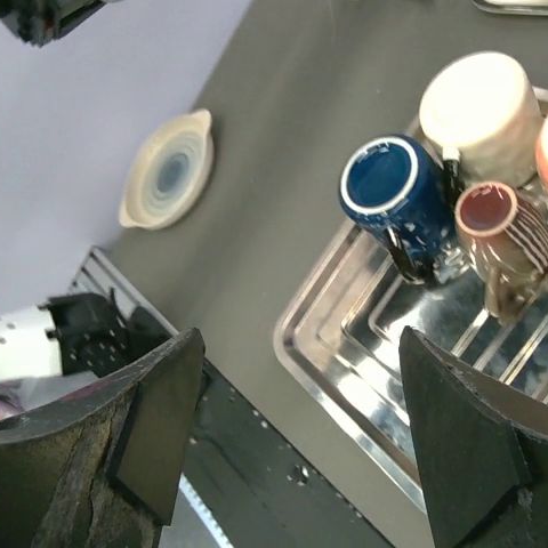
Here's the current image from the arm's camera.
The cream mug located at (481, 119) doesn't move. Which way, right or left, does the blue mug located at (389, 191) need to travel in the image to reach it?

right

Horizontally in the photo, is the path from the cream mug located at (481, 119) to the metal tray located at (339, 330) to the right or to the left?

left

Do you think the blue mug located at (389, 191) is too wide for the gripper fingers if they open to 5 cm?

yes

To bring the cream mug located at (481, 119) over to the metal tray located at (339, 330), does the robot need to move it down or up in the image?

down

